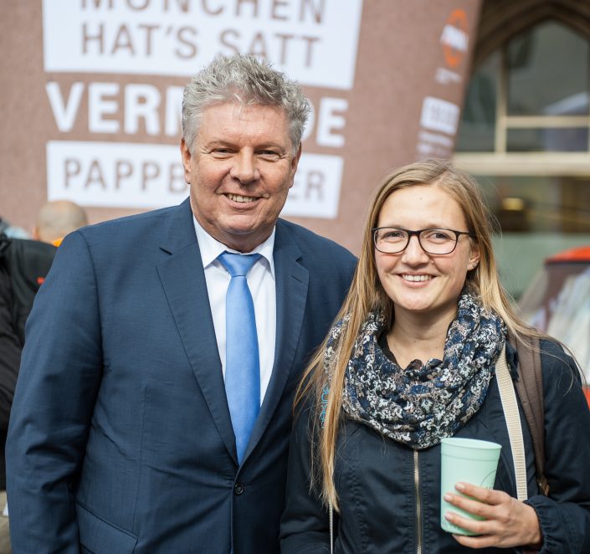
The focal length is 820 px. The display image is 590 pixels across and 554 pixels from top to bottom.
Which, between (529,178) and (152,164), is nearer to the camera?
(152,164)

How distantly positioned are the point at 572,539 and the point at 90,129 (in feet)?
16.9

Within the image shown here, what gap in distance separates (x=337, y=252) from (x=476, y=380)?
930 mm

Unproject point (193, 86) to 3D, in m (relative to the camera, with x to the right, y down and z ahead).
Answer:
(-0.29, -0.55, 2.37)

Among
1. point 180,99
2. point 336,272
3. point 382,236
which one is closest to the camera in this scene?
point 382,236

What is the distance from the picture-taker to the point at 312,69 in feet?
20.7

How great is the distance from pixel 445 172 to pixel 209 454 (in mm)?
1008

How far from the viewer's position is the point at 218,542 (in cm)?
230

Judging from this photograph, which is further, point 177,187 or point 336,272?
point 177,187

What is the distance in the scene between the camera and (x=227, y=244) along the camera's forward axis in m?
2.47

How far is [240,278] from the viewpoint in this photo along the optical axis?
244 centimetres

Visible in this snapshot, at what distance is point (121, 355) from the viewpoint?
7.47ft

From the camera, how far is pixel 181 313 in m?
2.33

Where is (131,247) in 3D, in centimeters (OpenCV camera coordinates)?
(-48, -9, 241)

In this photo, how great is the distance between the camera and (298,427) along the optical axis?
2.32m

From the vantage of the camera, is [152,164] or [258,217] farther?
[152,164]

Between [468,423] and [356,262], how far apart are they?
2.98 ft

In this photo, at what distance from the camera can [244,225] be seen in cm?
237

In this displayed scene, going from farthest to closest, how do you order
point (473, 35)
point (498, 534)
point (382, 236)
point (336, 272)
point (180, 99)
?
point (473, 35) > point (180, 99) > point (336, 272) > point (382, 236) > point (498, 534)

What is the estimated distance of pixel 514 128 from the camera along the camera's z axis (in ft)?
40.4

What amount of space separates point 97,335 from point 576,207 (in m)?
11.0

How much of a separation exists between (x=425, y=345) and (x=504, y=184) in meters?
10.6

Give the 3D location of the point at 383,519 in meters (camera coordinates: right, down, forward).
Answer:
(0.22, 0.60, 2.04)
